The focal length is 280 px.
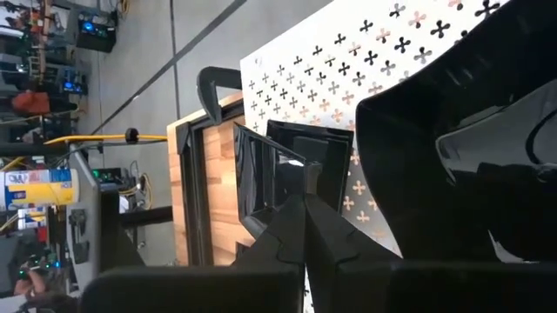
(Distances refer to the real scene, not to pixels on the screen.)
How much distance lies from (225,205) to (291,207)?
42.5 centimetres

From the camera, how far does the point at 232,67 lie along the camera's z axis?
1.918 meters

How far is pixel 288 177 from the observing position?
12.4 cm

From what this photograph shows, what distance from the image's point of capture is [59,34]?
14.097 feet

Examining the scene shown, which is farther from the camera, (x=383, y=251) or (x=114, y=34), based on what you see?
(x=114, y=34)

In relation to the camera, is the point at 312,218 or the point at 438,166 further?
the point at 438,166

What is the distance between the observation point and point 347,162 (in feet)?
0.476

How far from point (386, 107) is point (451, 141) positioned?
29mm

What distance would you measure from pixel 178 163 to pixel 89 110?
6.127 m

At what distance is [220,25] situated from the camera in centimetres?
201.7

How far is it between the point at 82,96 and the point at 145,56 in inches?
138.45

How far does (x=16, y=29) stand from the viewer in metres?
4.171

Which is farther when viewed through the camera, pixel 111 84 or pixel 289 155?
pixel 111 84

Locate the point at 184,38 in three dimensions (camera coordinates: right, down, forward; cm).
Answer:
(-79.4, -105.1, 246.8)

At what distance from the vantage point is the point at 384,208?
10.3 centimetres

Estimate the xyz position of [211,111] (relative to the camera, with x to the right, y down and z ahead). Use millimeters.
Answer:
(-105, -76, 461)

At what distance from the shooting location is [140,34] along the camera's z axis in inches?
131.96
